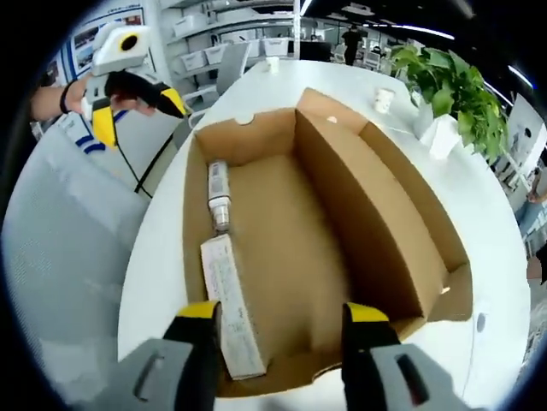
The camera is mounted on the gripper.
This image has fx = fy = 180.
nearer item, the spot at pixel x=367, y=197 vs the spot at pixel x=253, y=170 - The spot at pixel x=367, y=197
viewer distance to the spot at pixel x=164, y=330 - 6.2 inches
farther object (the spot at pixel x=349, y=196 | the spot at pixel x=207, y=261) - The spot at pixel x=349, y=196
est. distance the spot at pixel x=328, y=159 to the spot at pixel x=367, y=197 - 2.8 inches
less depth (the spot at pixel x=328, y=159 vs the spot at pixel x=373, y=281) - The spot at pixel x=373, y=281
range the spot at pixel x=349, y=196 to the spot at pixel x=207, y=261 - 5.7 inches
